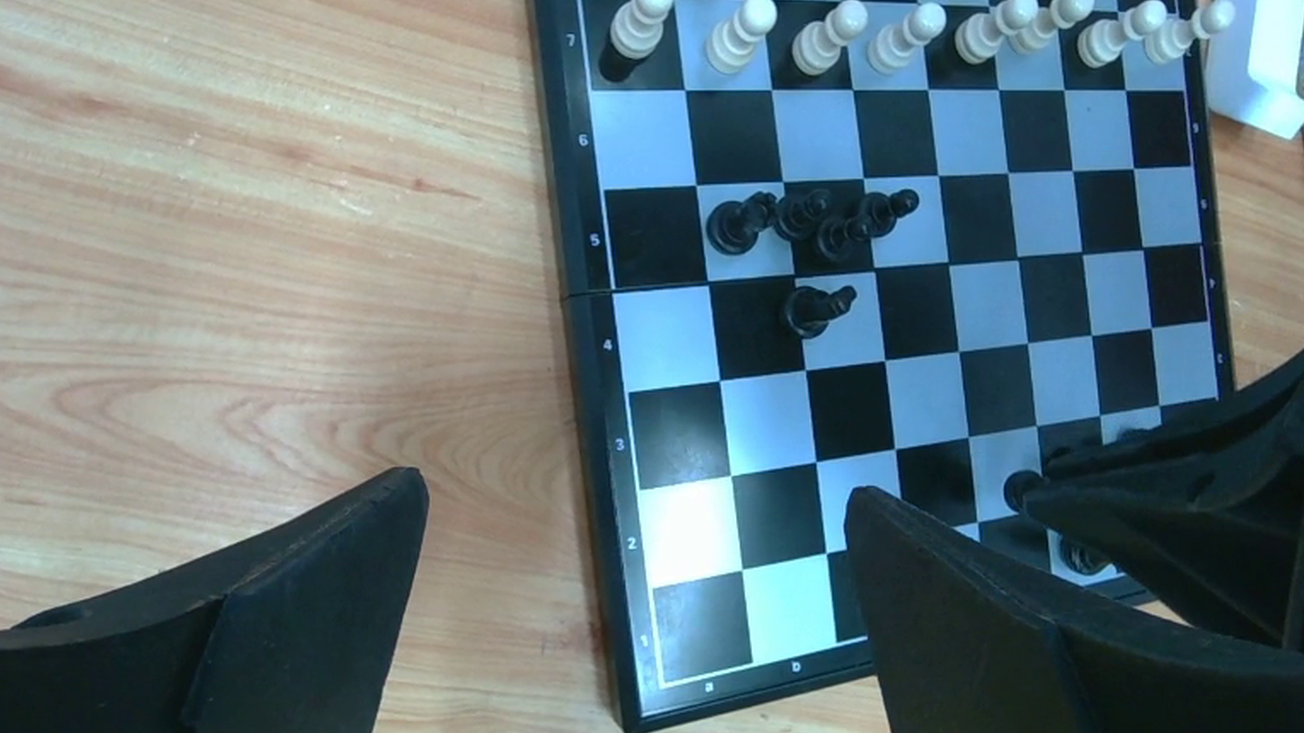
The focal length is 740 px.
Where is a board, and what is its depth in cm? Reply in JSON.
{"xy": [1030, 336], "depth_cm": 27.6}
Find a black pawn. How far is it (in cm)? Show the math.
Location: (810, 305)
Endpoints: (783, 312), (846, 312)
Apparent size = 846 − 783 = 63 px
Real size ≈ 2.1 cm
Distance = focal length × real size ÷ apparent size = 740 × 2.1 ÷ 63 = 24.7 cm
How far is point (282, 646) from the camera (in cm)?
9.1
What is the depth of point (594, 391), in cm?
23.2
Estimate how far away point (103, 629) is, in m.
0.068
